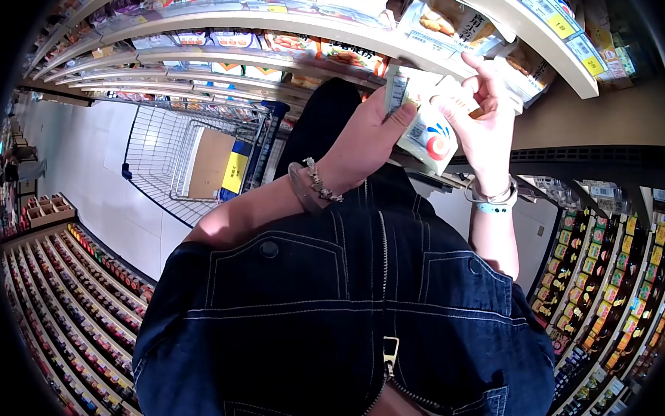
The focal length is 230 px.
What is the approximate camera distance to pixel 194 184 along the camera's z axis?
2.313 feet

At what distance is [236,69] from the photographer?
66.6cm

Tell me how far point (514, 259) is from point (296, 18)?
0.517 m

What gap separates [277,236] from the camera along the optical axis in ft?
0.593

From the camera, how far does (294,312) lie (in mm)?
146

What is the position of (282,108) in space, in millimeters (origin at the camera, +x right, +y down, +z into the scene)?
(-134, -262, 559)

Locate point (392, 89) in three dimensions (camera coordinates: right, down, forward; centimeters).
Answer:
(5.7, -11.5, 19.8)

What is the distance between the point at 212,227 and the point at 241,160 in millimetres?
670

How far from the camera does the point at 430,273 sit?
0.560 ft

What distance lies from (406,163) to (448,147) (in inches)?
1.92

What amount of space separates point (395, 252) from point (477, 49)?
0.337 metres

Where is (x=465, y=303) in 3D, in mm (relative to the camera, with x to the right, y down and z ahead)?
(110, 81, 157)

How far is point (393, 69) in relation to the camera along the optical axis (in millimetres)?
186

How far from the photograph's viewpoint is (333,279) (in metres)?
0.163

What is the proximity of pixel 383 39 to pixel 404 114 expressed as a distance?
0.223 m

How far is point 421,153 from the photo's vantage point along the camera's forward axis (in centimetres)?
20.7

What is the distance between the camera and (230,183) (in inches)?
33.40

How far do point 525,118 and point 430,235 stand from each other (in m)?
0.374
